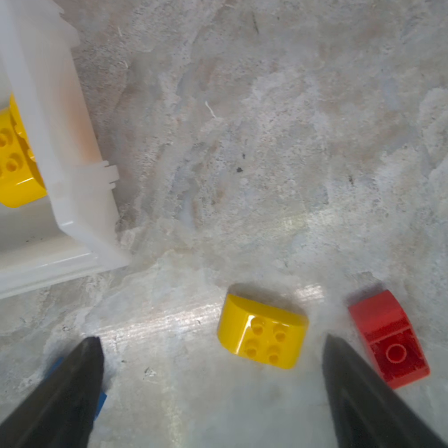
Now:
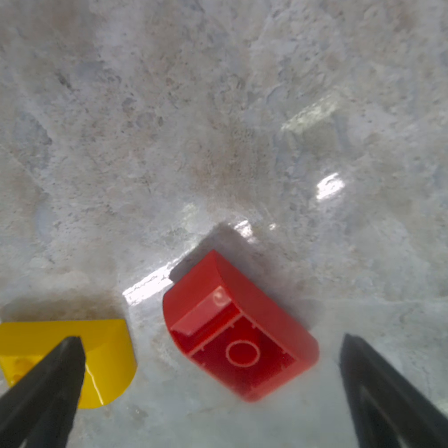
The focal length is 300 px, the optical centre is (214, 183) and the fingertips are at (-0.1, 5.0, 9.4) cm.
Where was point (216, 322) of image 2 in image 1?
[388, 329]
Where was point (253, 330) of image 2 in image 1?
[410, 339]
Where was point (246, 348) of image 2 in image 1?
[399, 351]
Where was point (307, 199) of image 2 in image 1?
[440, 280]
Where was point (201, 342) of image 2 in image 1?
[378, 338]
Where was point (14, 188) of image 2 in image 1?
[292, 218]
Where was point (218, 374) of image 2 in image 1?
[379, 362]
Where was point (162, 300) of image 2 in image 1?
[347, 310]
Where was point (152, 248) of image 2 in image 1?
[348, 278]
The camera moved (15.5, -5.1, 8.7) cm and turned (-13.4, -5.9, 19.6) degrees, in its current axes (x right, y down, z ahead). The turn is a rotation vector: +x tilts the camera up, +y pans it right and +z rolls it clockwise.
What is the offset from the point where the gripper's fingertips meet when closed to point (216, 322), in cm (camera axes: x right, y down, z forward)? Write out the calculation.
Match in image 1: (388, 329)
Lens distortion: small
With the camera's turn undone = (388, 329) rotated by (13.4, 5.9, -19.6) degrees = (448, 188)
Shift in x = 448 − 216 = 232 px
Pixels from centre = 448 − 214 = 234 px
Depth = (focal length × move right − pixels from centre × move ahead) ÷ shift = (300 × 15.5 − 234 × 8.7) ÷ 232 = (4650 − 2035.8) ÷ 232 = 2614.2 ÷ 232 = 11.3 cm
Right of the camera ≈ 0.1 cm
Down from the camera ≈ 4.9 cm
Offset = (right, down, depth) − fingertips = (0.1, 4.9, 11.3) − (-0.1, 5.0, 9.4) = (0.2, -0.1, 1.9) cm
Between the fingers? no
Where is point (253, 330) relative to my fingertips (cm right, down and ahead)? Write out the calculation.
Match in image 1: (410, 339)
Lens distortion: small
With the camera's turn undone = (410, 339) rotated by (13.4, 5.9, -19.6) degrees = (473, 190)
Shift in x = 473 − 253 = 220 px
Pixels from centre = 473 − 214 = 259 px
Depth = (focal length × move right − pixels from centre × move ahead) ÷ shift = (300 × 15.5 − 259 × 8.7) ÷ 220 = (4650 − 2253.3) ÷ 220 = 2396.7 ÷ 220 = 10.9 cm
Right of the camera ≈ 1.4 cm
Down from the camera ≈ 5.0 cm
Offset = (right, down, depth) − fingertips = (1.4, 5.0, 10.9) − (-0.1, 5.0, 9.4) = (1.5, 0.0, 1.5) cm
Between the fingers? maybe
